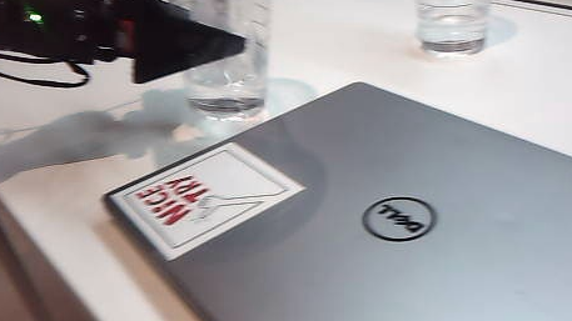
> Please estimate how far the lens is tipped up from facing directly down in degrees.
58
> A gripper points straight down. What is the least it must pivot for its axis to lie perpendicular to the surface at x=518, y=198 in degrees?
2
